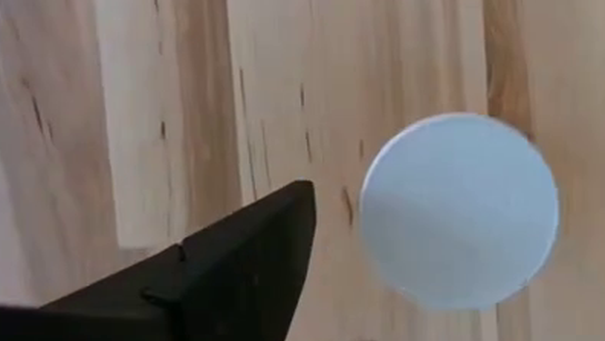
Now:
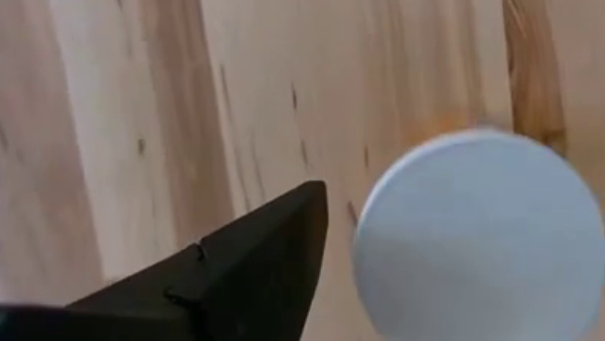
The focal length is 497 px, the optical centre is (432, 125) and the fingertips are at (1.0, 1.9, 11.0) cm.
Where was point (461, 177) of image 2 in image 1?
[448, 151]
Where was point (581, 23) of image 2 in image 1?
[549, 47]
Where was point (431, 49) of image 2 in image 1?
[422, 62]
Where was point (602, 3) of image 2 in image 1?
[567, 31]
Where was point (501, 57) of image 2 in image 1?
[481, 72]
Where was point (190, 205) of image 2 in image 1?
[203, 183]
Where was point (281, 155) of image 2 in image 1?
[287, 145]
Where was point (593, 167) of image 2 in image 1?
[555, 169]
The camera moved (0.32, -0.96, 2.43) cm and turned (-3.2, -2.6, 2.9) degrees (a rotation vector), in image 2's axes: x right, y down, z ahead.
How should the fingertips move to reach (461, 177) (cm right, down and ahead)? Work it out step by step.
Same point in image 1: (448, 151)
Lens distortion: small
Without the rotation = (448, 151) rotated by (3.2, 2.6, -2.9) degrees = (471, 122)
Disparity in y = 122 − 177 = -55 px
Pixels from centre = 122 − 125 = -3 px
Depth = (focal length × move down − pixels from centre × move ahead) / disparity = (497 × (-0.96) − (-3) × 2.43) / (-55) = (-477.12 − (-7.29)) / (-55) = -469.83 / (-55) = 8.5 cm
Right of the camera = (x − centre x) × depth / focal length = (461 − 432) × 8.5 / 497 = 0.5 cm
Down from the camera = (y − centre y) × depth / focal length = (177 − 125) × 8.5 / 497 = 0.9 cm
Offset = (right, down, depth) − fingertips = (0.5, 0.9, 8.5) − (1.0, 1.9, 11.0) = (-0.5, -1.0, -2.5) cm
Would the fingertips close on that exact spot? maybe
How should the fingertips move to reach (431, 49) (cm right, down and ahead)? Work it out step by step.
Same point in image 1: (422, 62)
Lens distortion: small, but the parallax is too slight for a reliable depth
Depth ≈ 14.5 cm
Right of the camera = (x − centre x) × depth / focal length = (431 − 432) × 14.5 / 497 = 0.0 cm
Down from the camera = (y − centre y) × depth / focal length = (49 − 125) × 14.5 / 497 = -2.2 cm
Offset = (right, down, depth) − fingertips = (0.0, -2.2, 14.5) − (1.0, 1.9, 11.0) = (-1.0, -4.1, 3.5) cm
Would the fingertips close on that exact spot? no
